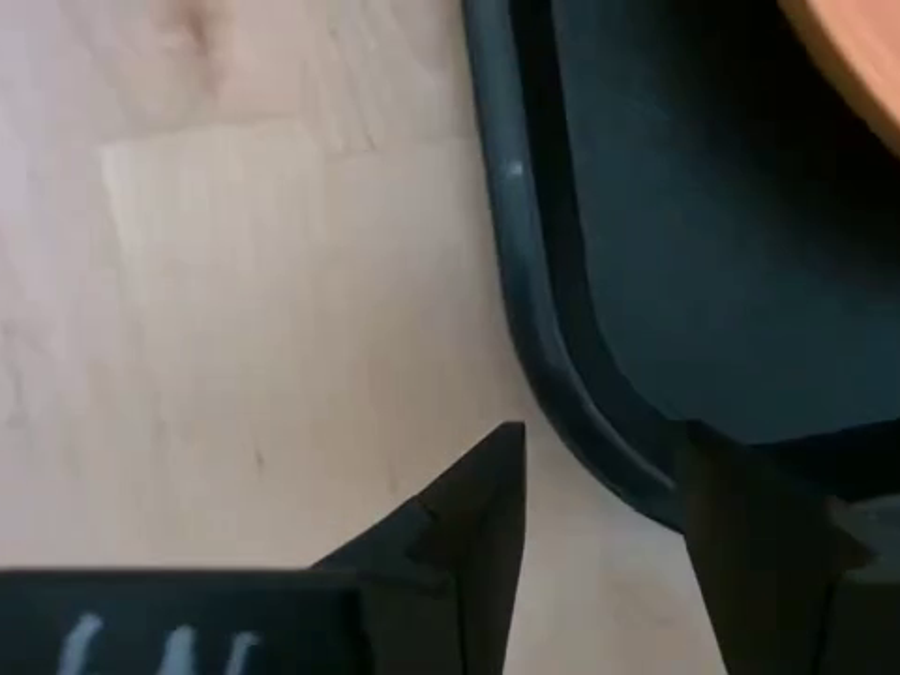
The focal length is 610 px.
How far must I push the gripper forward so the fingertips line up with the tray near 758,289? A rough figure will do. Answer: 5 centimetres
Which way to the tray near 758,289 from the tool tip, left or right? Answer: right
